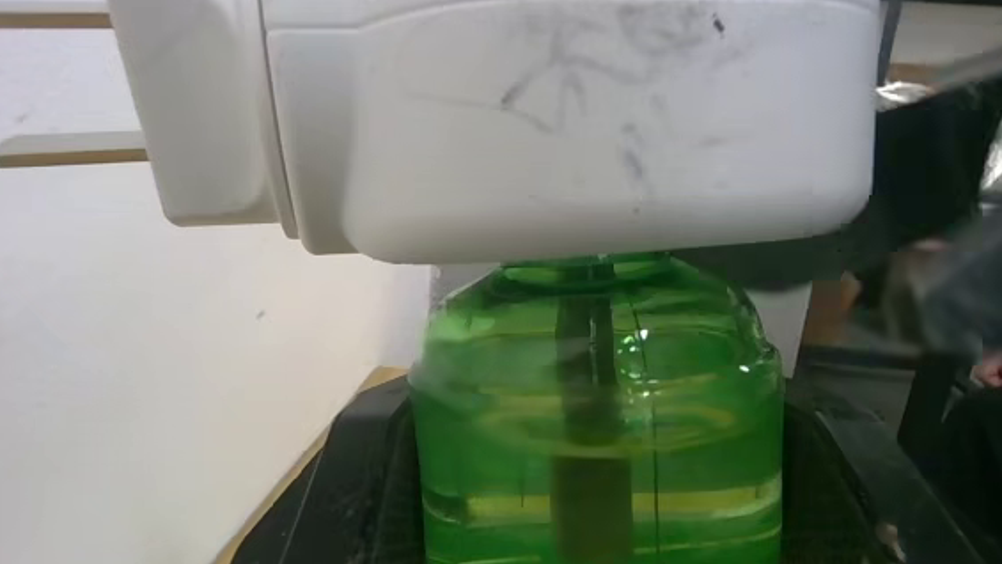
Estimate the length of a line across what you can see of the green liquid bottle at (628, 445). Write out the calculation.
Real span ≈ 3.8 cm
Opposite edges: (418, 458), (781, 436)
Span in pixels = √((781 − 418)² + (458 − 436)²) = 364 px
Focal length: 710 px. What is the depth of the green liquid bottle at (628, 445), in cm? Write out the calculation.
Depth = focal length × real span ÷ span in pixels = 710 × 3.8 ÷ 364 = 7.4 cm
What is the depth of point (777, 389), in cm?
7.5
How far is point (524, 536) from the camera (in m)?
0.07
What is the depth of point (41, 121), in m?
0.20
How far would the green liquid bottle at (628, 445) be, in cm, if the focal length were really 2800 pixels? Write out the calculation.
Depth = focal length × real span ÷ span in pixels = 2800 × 3.8 ÷ 364 = 29.2 cm
